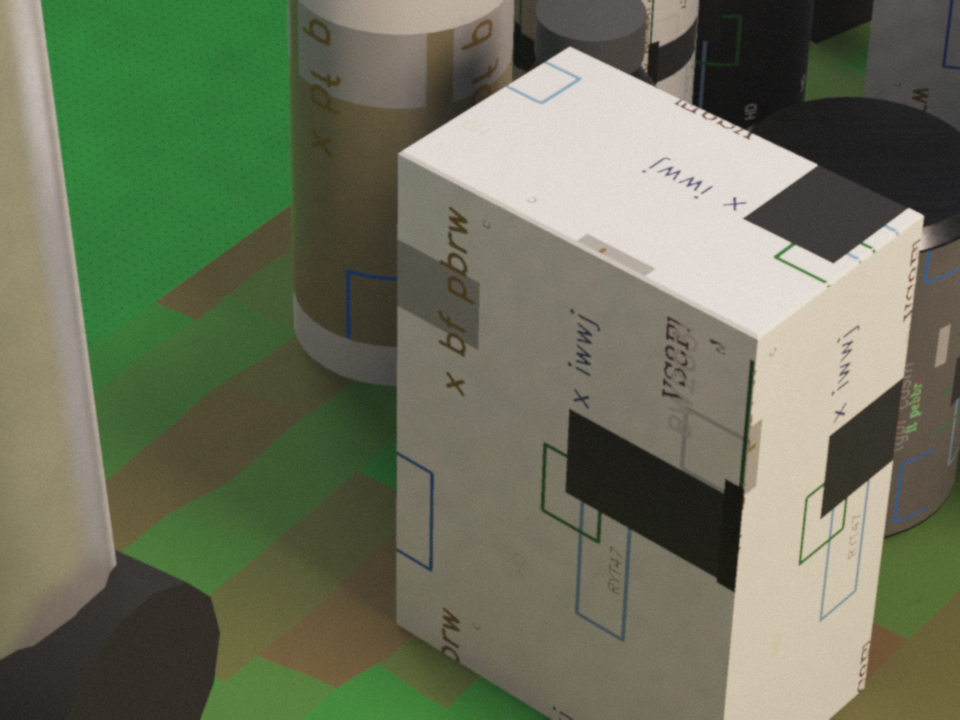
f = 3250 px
Let me know the depth of the box near column 643, row 404.
(A) 54.5 cm (B) 78.7 cm
=> (B) 78.7 cm
What's the camera's distance to the surface at column 488, row 417?
(A) 83.0 cm (B) 180.0 cm
=> (A) 83.0 cm
Please determine how far apart the box near column 643, row 404 and the surface at column 902, row 441 are.
(A) 6.4 cm (B) 9.6 cm (C) 14.5 cm
=> (C) 14.5 cm
Find the depth of the surface at column 659, row 611.
(A) 82.0 cm (B) 133.8 cm
=> (A) 82.0 cm
What's the camera depth reading for the surface at column 638, row 175?
(A) 56.1 cm (B) 79.8 cm
=> (B) 79.8 cm
Depth-wise, the surface at column 88, row 331 or the surface at column 309, row 289: which comes first?
(A) the surface at column 88, row 331 (B) the surface at column 309, row 289
=> (B) the surface at column 309, row 289
In this image, is the surface at column 902, row 441 over 190 cm away from the camera?
(A) Yes (B) No
=> (B) No
How far is the surface at column 933, row 100 from me, looking through this camera?
(A) 221.8 cm (B) 1058.4 cm (C) 101.5 cm (D) 484.5 cm
=> (C) 101.5 cm
